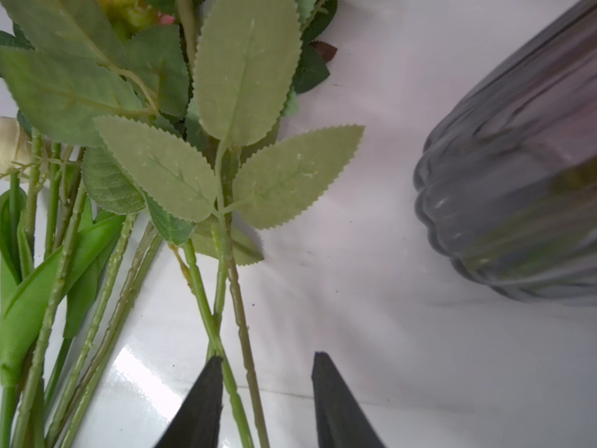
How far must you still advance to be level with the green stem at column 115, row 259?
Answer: That'd be 7.0 centimetres.
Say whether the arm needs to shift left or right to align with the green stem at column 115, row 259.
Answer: That's left.
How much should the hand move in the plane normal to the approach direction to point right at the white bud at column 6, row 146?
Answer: You'd move 17.0 centimetres left and 5.5 centimetres up.
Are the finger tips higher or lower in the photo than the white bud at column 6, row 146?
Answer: The finger tips are lower in the photo.
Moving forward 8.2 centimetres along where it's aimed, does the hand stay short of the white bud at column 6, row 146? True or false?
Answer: True
